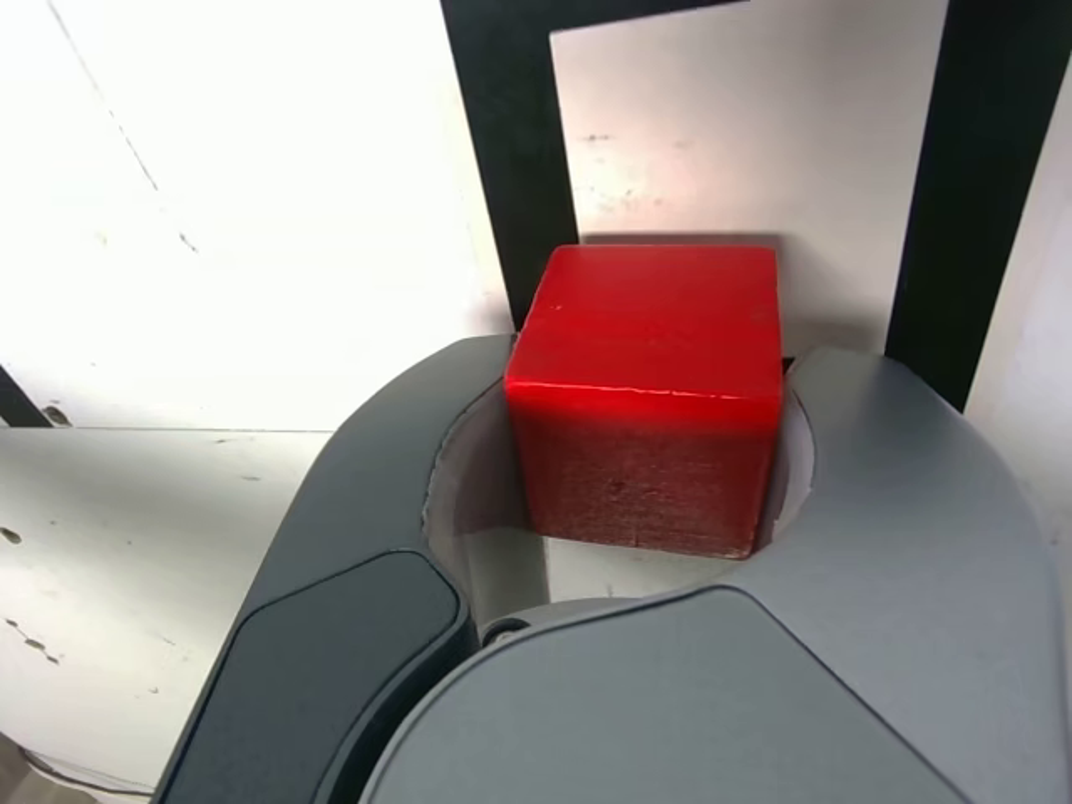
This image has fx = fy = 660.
Q: Quick check: the red cube at (650, 389) wider than 5.7cm?
A: No
Q: From where this photo was taken, how far away is the red cube at (650, 389)? Use centimeters.
A: 9.5cm
